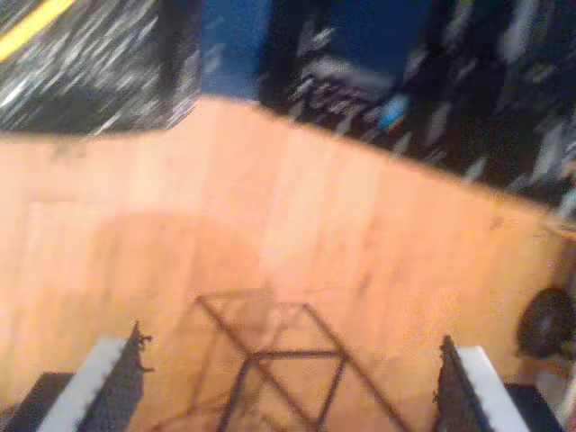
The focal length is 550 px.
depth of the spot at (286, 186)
38.9 centimetres
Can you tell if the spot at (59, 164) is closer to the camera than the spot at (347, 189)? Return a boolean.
True
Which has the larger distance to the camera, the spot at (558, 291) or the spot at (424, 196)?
The spot at (558, 291)
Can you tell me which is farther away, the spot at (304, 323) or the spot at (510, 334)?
The spot at (510, 334)
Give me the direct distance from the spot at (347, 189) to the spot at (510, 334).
39.7 centimetres
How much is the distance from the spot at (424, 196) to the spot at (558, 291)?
35.6 centimetres
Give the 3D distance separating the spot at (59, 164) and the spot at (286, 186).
15.7 centimetres
